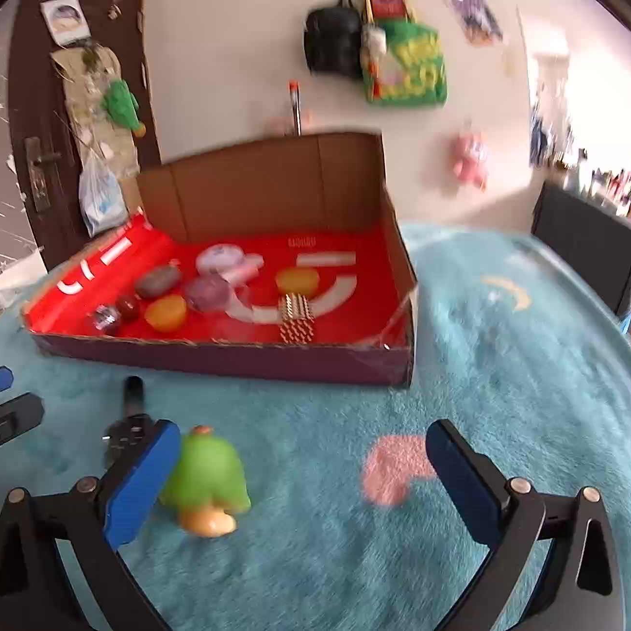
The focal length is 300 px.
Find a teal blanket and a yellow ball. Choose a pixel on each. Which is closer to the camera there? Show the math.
Teal blanket: pixel (523, 358), depth ≈ 17.5 cm
Yellow ball: pixel (302, 281), depth ≈ 25.0 cm
Compare the depths: 17.5 < 25.0
Closer: teal blanket
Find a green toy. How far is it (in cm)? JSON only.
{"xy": [205, 485], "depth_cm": 10.8}
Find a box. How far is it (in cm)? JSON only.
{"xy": [283, 198], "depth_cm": 35.4}
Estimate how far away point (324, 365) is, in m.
0.161
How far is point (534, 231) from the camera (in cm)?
104.5
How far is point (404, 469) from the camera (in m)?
0.132
